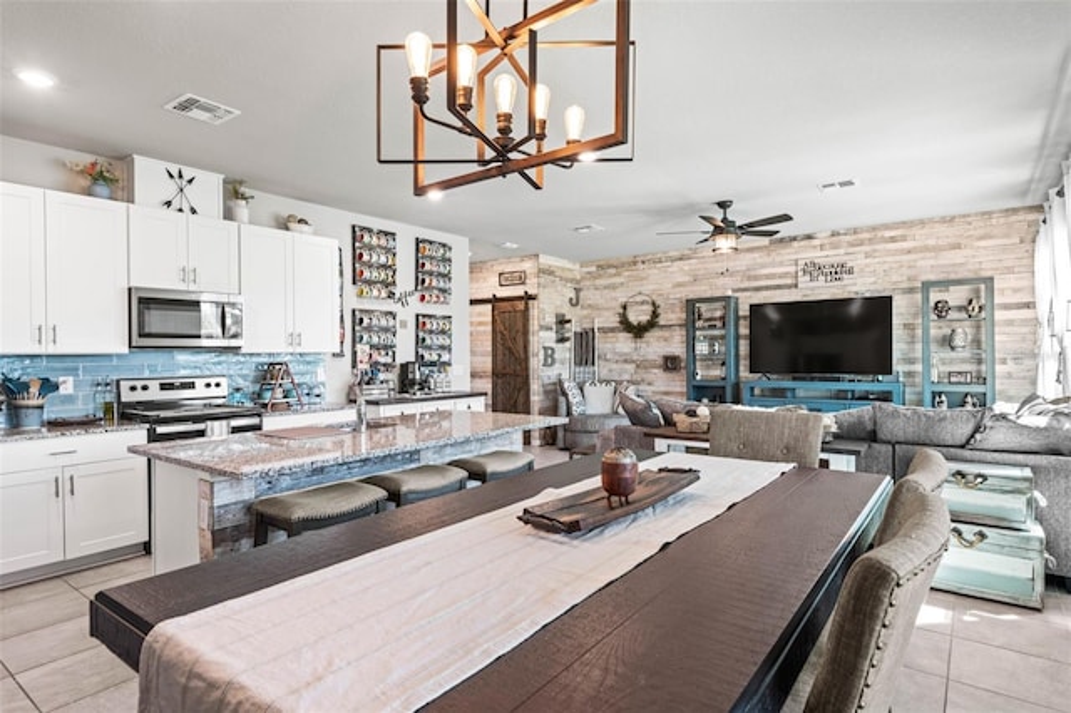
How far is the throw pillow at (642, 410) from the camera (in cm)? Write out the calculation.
Endpoints: (620, 407), (663, 417)
Real size: about 34.9 cm
Size in the image = sqrt((663 - 620)^2 + (417 - 407)^2) = 44 px
Focal length: about 590 px
Depth = focal length * real size / size in the image = 590 * 34.9 / 44 = 468.0 cm
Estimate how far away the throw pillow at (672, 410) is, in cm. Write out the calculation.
Endpoints: (651, 402), (696, 408)
Real size: about 35.9 cm
Size in the image = sqrt((696 - 651)^2 + (408 - 402)^2) = 45 px
Depth = focal length * real size / size in the image = 590 * 35.9 / 45 = 470.7 cm
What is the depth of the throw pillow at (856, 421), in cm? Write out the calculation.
Endpoints: (835, 423), (874, 423)
Real size: about 25.3 cm
Size in the image = 874 - 835 = 39 px
Depth = focal length * real size / size in the image = 590 * 25.3 / 39 = 382.7 cm
